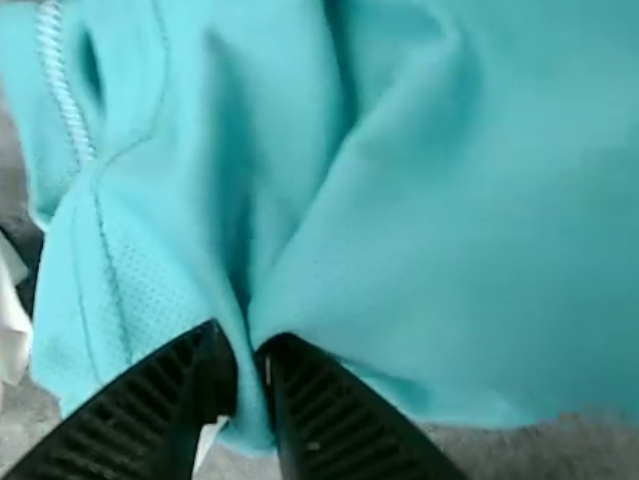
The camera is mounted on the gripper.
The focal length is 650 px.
> From where the camera is, is the point at (81, 5) the more distant one compared to the point at (39, 427)?
No.
> Is distance camera to the point at (354, 35) smaller than 40 cm?
Yes.
> Which is nearer to the camera, would you say: the point at (289, 420) or the point at (541, 460)?
point at (289, 420)
> Which one is more distant from the lens: the point at (140, 428) or the point at (390, 90)?
point at (390, 90)
